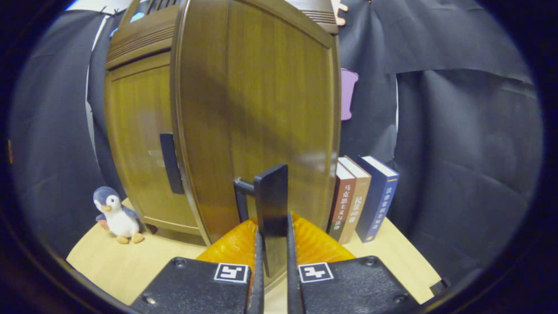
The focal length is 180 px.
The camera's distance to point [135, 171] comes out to 13.7 inches.
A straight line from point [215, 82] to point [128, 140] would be 14.7 inches long.
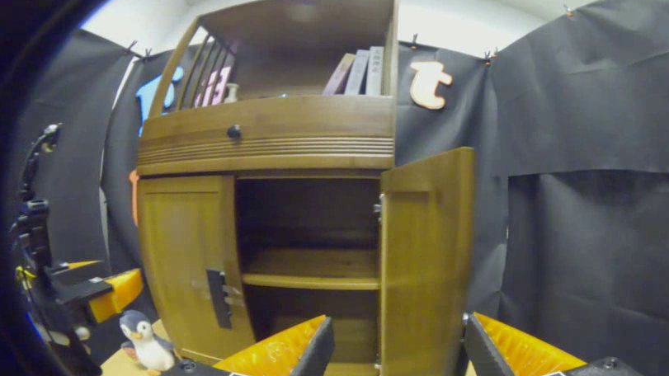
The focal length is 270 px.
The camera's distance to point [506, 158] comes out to 36.3 inches.
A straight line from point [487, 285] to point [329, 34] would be 50.8 inches long.
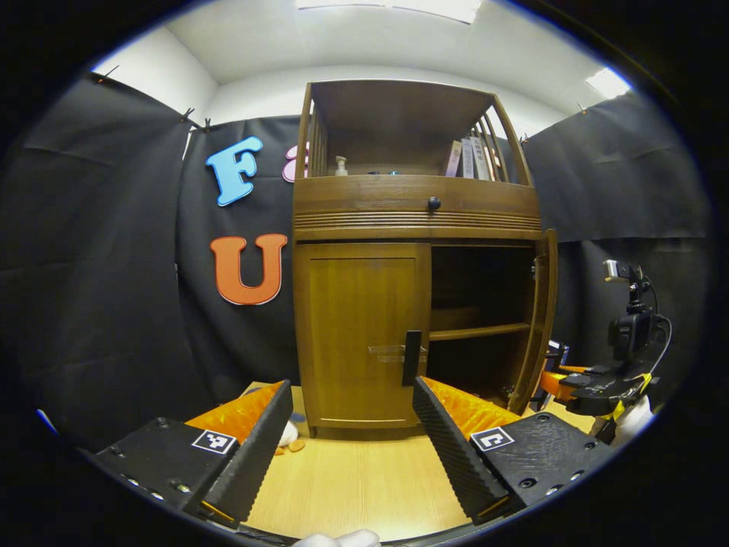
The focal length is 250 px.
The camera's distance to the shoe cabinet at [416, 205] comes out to 19.1 inches.
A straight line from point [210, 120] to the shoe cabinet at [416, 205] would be 51.4 inches long.
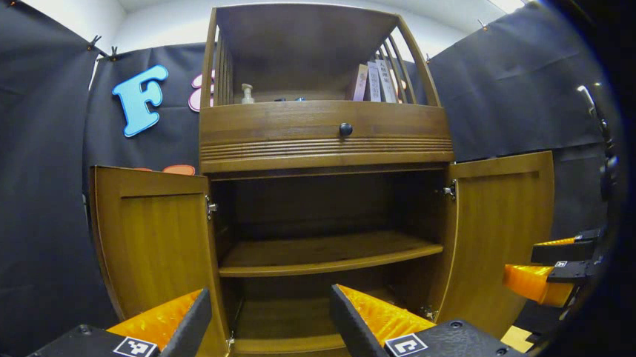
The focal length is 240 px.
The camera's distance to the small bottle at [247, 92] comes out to 30.9 inches.
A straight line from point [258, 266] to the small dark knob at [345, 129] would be 14.7 inches long.
